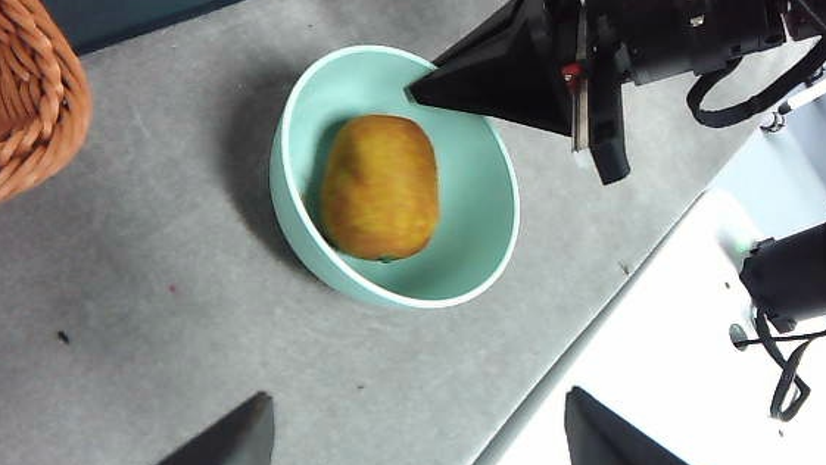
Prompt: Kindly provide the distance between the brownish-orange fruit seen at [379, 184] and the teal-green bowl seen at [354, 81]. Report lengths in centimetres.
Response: That's roughly 5.9 centimetres.

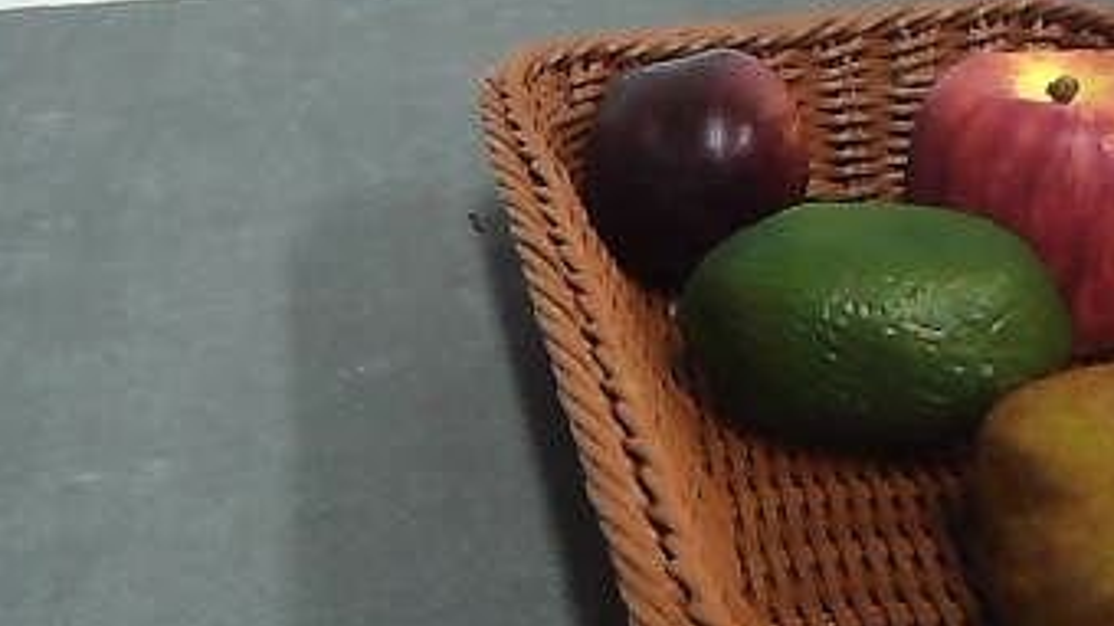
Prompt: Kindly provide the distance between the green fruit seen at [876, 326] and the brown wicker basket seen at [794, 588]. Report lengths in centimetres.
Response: That's roughly 5.8 centimetres.

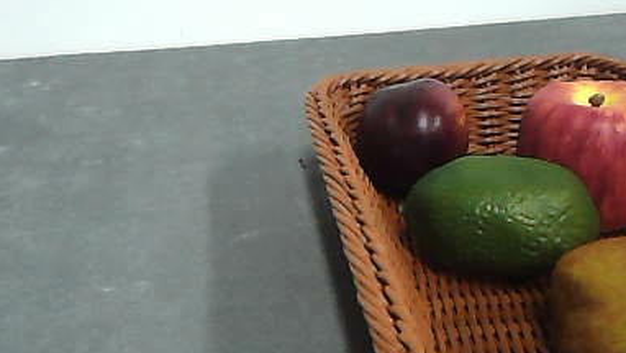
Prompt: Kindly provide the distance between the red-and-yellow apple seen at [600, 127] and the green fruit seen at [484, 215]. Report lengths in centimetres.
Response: That's roughly 7.5 centimetres.

